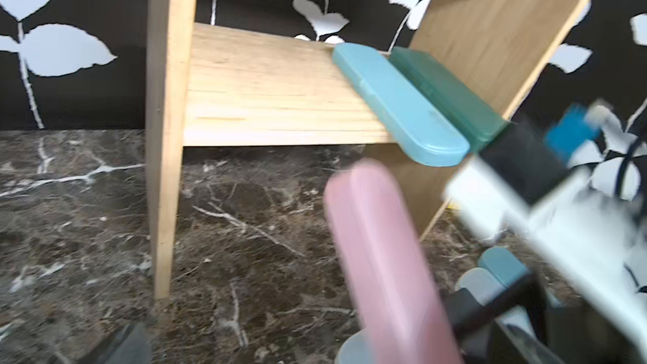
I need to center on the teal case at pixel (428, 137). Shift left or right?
right

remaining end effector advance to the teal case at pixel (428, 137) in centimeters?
22.7 cm

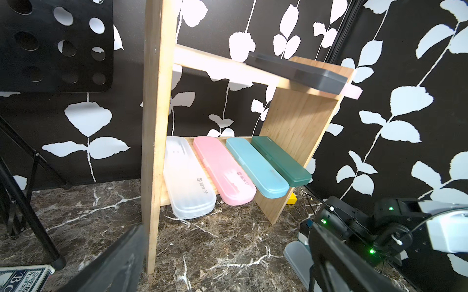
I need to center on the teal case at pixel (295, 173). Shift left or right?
right

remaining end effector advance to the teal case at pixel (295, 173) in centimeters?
26.7 cm

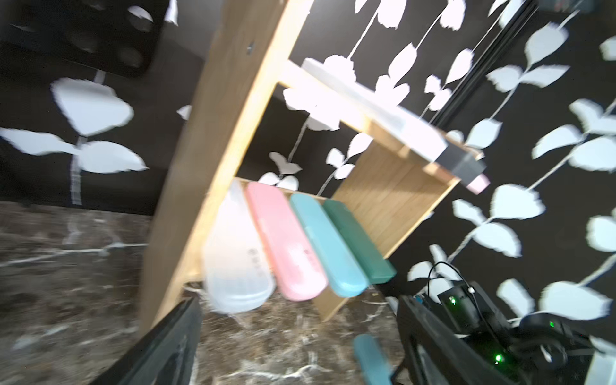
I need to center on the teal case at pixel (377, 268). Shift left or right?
right

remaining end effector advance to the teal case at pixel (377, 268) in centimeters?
22.6 cm

